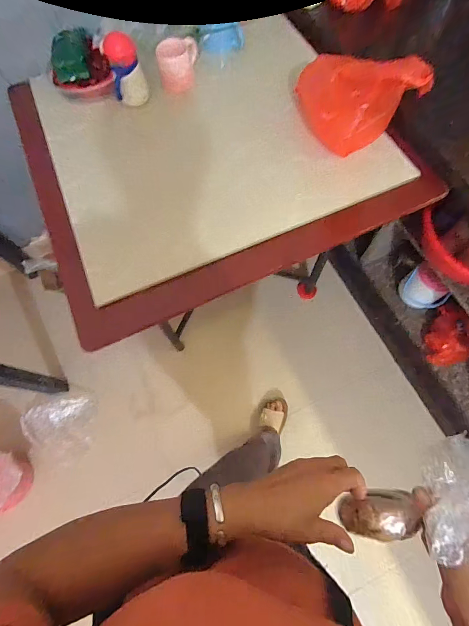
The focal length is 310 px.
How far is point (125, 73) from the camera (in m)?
0.774
